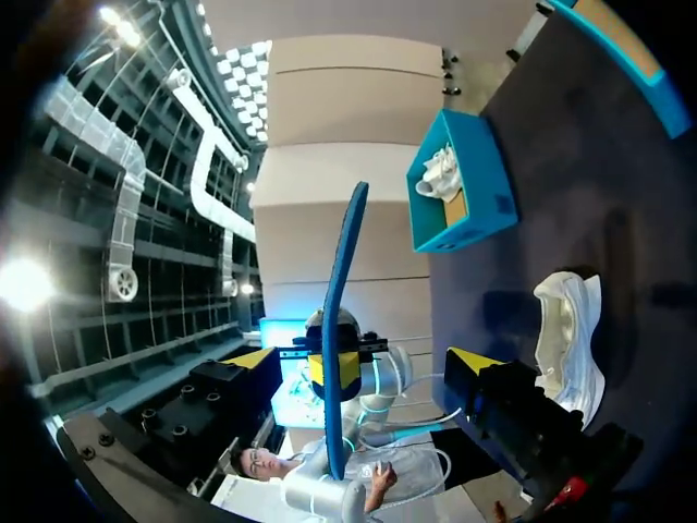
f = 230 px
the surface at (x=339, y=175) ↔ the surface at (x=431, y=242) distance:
1.43 meters.
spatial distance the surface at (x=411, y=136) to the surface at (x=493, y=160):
1.94 meters.
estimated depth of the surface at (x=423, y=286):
2.11 meters.
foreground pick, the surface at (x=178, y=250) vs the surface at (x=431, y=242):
The surface at (x=431, y=242).
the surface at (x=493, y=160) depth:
0.43 meters.
